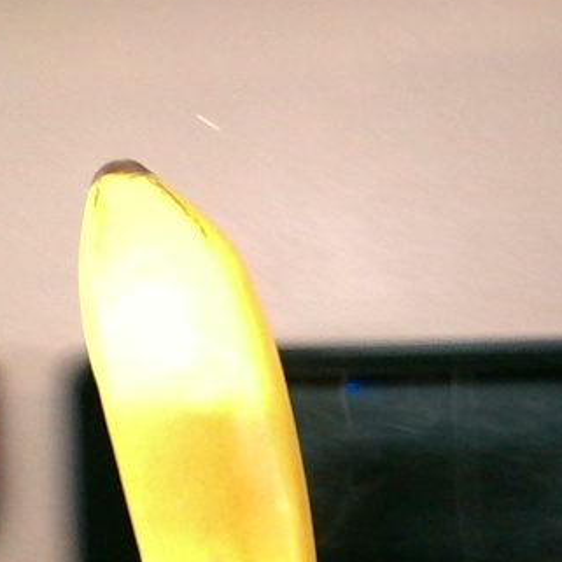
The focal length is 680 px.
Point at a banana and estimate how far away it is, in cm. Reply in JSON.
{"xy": [186, 365], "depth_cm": 11.3}
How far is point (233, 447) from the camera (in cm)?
11.6
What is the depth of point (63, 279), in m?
0.336
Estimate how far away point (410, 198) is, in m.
0.319
